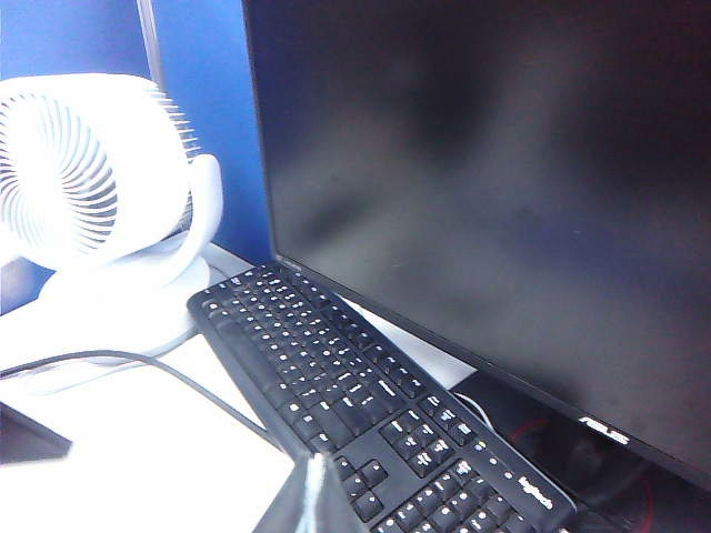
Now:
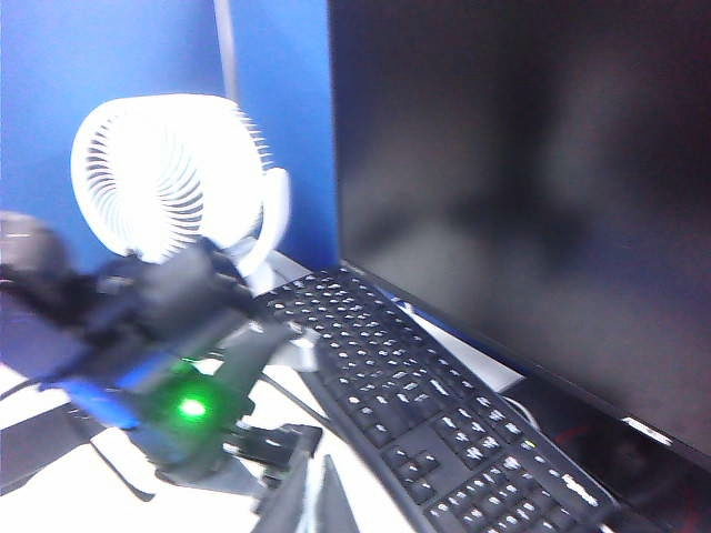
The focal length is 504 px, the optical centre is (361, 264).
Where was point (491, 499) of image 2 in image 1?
[443, 510]
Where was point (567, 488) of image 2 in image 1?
[523, 491]
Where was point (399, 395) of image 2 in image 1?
[344, 400]
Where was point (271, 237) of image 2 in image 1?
[202, 230]
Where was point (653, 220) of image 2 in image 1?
[608, 202]
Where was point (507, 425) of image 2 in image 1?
[459, 426]
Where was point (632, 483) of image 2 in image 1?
[590, 482]
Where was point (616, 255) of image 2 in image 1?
[568, 243]
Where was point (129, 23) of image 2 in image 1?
out of view
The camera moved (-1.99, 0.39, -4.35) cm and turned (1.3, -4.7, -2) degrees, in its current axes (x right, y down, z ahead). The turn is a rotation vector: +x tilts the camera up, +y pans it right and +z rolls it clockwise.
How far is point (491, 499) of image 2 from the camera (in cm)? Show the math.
Same point in image 1: (443, 510)
Lens distortion: small
With the camera's turn undone = (443, 510) rotated by (-1.3, 4.7, 2) degrees = (478, 532)
Parallax in y = 532 - 499 = 33 px
Pixels from centre = 532 - 264 = 268 px
Depth = (focal length · move down - pixels from centre · move ahead) / parallax = (504 · 0.39 - 268 · (-4.35)) / 33 = (196.56 - (-1165.8)) / 33 = 1362.36 / 33 = 41.3 cm
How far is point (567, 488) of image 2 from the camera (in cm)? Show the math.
Same point in image 1: (523, 491)
Lens distortion: small
With the camera's turn undone = (523, 491) rotated by (-1.3, 4.7, 2) degrees = (563, 519)
Parallax in y = 519 - 488 = 31 px
Pixels from centre = 519 - 264 = 255 px
Depth = (focal length · move down - pixels from centre · move ahead) / parallax = (504 · 0.39 - 255 · (-4.35)) / 31 = (196.56 - (-1109.25)) / 31 = 1305.81 / 31 = 42.1 cm
